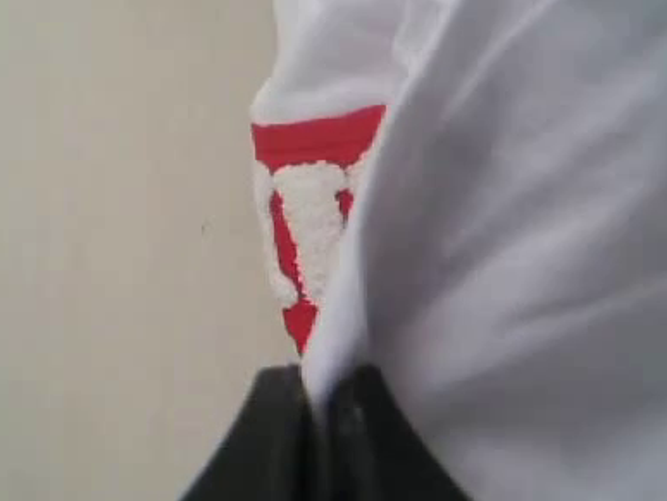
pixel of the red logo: (312, 217)
